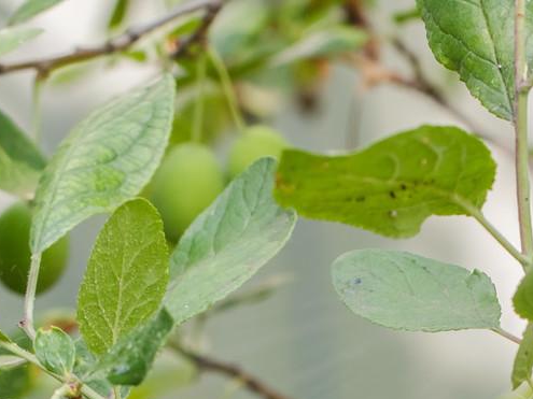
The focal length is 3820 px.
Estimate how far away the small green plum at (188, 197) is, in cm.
98.9
